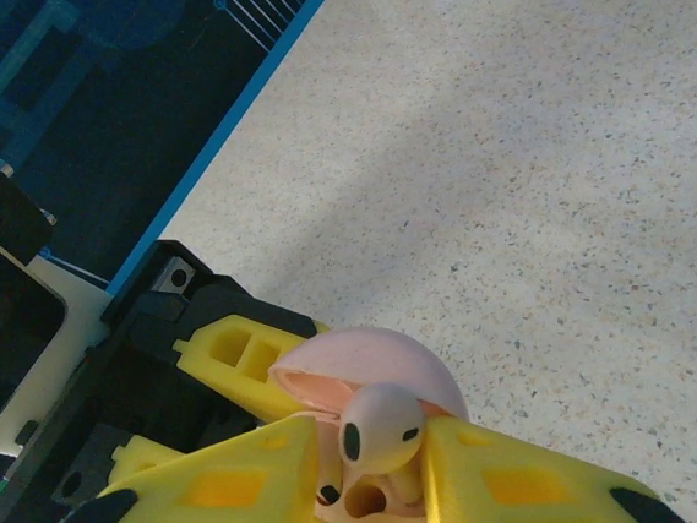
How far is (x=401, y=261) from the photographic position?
1.162 feet

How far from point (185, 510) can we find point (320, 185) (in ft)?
1.391

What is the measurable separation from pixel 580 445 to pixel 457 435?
0.182 m

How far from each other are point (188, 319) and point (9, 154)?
62.0 centimetres

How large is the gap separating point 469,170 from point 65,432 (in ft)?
0.988

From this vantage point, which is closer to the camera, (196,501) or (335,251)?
(196,501)

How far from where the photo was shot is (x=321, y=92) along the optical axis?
0.558 metres

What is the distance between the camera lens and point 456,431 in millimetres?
81

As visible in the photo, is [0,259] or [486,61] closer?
[0,259]

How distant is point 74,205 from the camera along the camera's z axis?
2.181 ft

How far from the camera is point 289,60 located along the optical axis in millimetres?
664

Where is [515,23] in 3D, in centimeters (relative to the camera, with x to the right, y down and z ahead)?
(14.1, -20.1, 39.8)

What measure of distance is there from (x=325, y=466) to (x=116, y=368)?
0.241 ft

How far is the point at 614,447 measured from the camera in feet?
0.706

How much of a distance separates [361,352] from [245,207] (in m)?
0.468

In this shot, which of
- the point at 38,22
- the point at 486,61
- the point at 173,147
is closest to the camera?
the point at 486,61

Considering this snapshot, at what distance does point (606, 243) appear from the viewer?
26.2 cm

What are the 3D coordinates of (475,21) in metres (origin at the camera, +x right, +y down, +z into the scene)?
(0.117, -0.221, 0.434)

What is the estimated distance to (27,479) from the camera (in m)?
0.122

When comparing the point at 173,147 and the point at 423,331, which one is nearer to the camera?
the point at 423,331

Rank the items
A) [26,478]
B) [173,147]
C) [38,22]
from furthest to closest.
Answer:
[173,147] → [38,22] → [26,478]

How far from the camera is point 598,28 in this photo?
33.8cm

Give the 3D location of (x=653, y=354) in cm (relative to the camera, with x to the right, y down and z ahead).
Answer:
(14.5, 4.4, 22.2)
